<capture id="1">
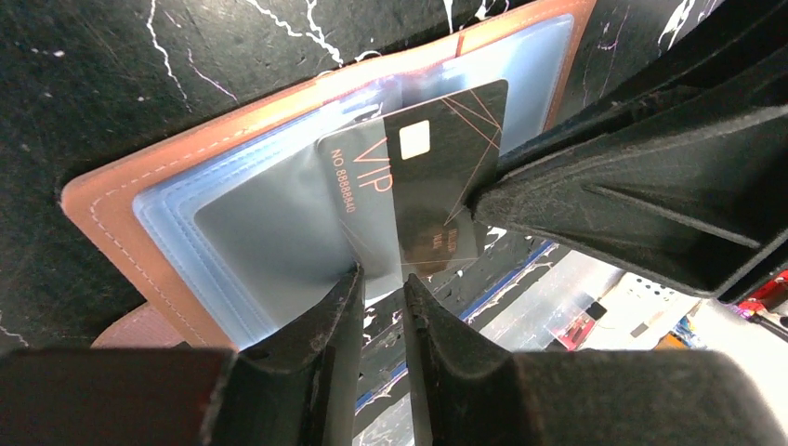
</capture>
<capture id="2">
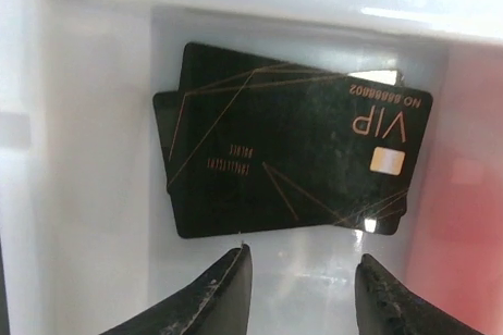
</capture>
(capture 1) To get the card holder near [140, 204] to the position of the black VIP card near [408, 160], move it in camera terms 5.8 cm right, 1.5 cm up and 3.7 cm forward.
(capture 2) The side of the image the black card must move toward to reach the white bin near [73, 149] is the left.
